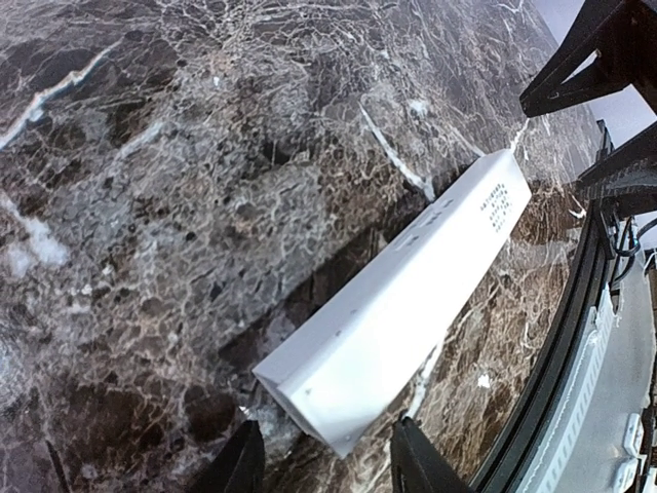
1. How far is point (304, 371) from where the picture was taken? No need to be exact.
roughly 82 millimeters
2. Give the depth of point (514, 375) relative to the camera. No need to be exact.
roughly 171 millimeters
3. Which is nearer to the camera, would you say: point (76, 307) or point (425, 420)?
point (76, 307)
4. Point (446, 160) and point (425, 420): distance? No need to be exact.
roughly 120 millimeters
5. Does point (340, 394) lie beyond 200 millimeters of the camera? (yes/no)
no
